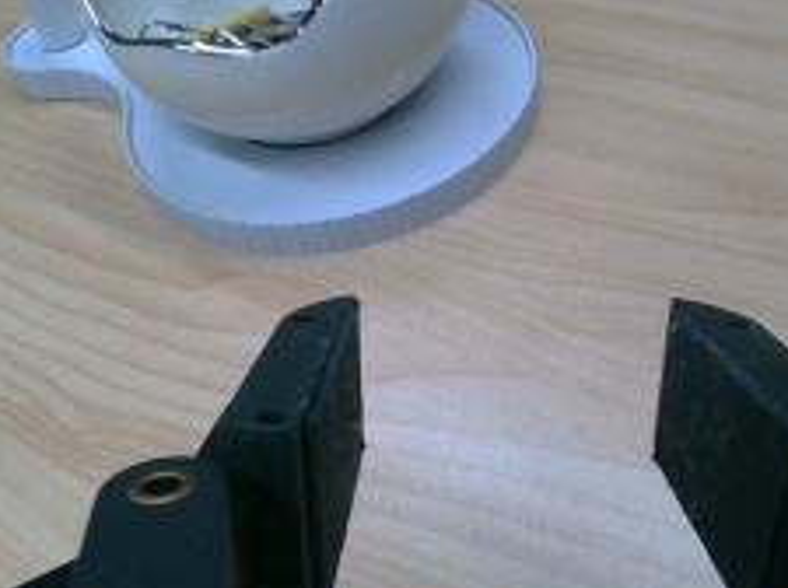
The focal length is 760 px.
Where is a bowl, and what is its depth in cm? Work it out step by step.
Location: (330, 47)
Opposite edges: (96, 28), (453, 28)
Span in the image = 453 − 96 = 357 px
True span ≈ 11.5 cm
Distance from the camera = focal length × true span / span in the image = 760 × 11.5 / 357 = 24.5 cm
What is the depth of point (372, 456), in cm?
21.7
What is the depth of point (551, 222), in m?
0.265
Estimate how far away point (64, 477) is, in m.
0.224
